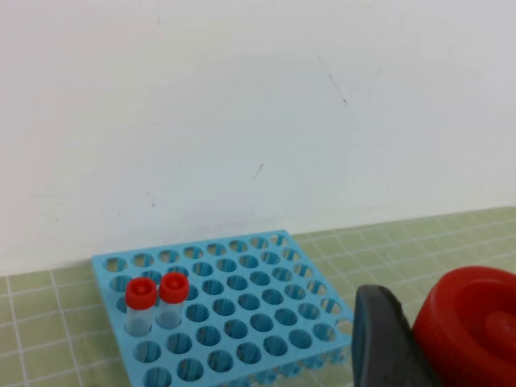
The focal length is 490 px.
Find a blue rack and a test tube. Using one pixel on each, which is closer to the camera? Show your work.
Blue rack: pixel (262, 312), depth: about 56.3 cm
Test tube: pixel (174, 282), depth: about 49.3 cm
Depths: 49.3 < 56.3
Answer: test tube
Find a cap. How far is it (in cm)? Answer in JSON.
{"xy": [472, 326], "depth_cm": 10.2}
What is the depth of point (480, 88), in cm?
77.9
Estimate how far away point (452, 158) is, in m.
0.86
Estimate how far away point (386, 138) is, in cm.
74.7
